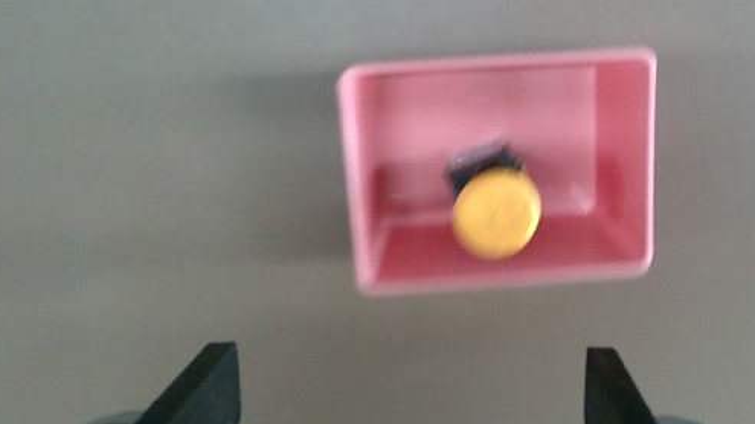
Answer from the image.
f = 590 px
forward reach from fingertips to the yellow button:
10.6 cm.
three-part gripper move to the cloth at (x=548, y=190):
No cloth in view.
